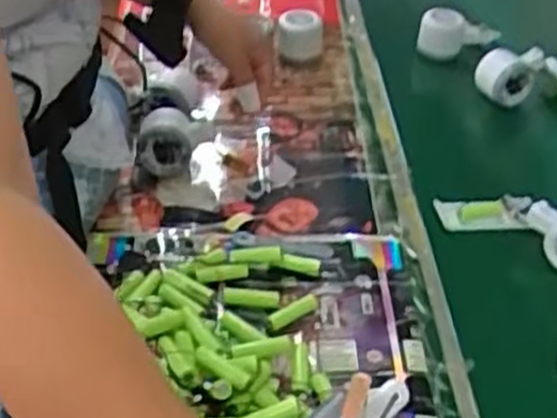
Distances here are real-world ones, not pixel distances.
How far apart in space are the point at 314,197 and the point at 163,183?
16.2cm

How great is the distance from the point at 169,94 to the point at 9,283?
0.600 metres

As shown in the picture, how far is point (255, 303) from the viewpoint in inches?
29.60

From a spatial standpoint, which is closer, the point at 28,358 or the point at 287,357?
the point at 28,358

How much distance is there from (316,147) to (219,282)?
27.3 cm

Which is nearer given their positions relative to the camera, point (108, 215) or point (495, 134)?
point (108, 215)

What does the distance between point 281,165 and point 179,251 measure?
0.641 ft

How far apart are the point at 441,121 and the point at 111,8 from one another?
49.7cm

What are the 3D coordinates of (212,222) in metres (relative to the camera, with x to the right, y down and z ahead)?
(-0.065, 0.013, 0.837)

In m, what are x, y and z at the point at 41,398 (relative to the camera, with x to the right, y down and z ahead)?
(-0.107, 0.086, 0.378)

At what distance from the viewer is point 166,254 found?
791mm

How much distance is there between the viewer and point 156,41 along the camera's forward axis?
0.992 m

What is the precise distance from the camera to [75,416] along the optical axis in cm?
37.4

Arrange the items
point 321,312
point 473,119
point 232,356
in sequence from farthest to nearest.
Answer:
1. point 473,119
2. point 321,312
3. point 232,356

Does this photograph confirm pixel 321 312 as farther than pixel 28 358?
Yes

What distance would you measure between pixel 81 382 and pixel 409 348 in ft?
1.314

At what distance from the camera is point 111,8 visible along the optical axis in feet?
3.061

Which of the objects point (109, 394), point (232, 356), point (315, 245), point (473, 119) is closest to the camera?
point (109, 394)

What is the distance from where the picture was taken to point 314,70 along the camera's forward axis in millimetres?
1100

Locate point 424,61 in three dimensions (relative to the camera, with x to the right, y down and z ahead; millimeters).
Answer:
(204, -205, 1190)

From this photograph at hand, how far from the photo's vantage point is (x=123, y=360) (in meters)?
0.366

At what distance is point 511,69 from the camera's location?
106.6 centimetres

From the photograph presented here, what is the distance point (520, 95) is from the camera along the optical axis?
1089 millimetres
